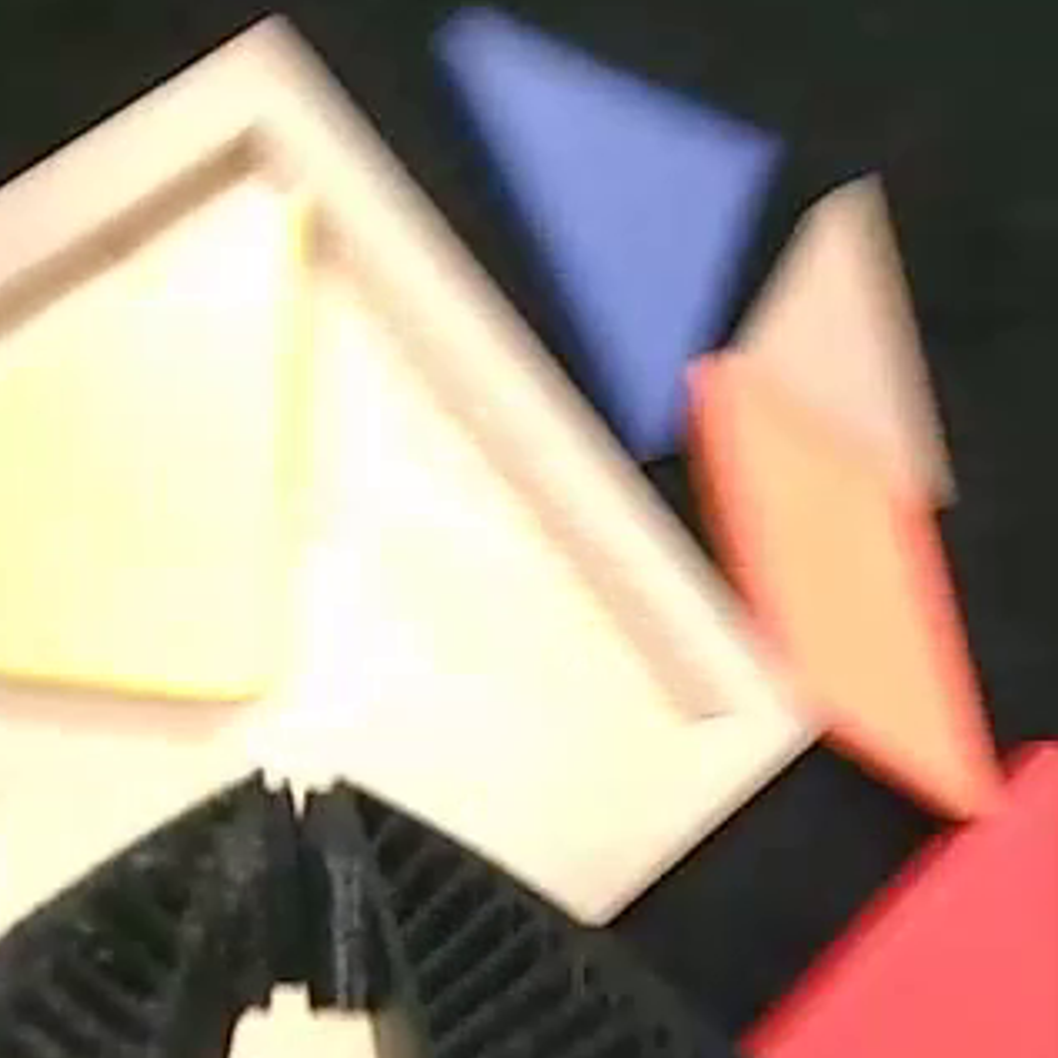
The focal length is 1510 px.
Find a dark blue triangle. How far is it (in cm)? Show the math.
Position in the image: (619, 201)
Opposite edges: (530, 248), (772, 134)
Apparent size = √((772 - 530)² + (248 - 134)²) = 268 px
True size ≈ 4.0 cm
Distance from the camera = focal length · true size / apparent size = 1510 · 4.0 / 268 = 22.5 cm
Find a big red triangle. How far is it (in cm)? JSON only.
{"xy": [966, 1026], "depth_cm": 21.3}
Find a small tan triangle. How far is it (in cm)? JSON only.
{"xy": [856, 322], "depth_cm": 22.0}
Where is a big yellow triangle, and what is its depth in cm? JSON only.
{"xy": [68, 505], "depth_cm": 19.0}
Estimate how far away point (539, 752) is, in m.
0.20
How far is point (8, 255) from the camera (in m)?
0.19
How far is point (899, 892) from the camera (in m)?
0.21
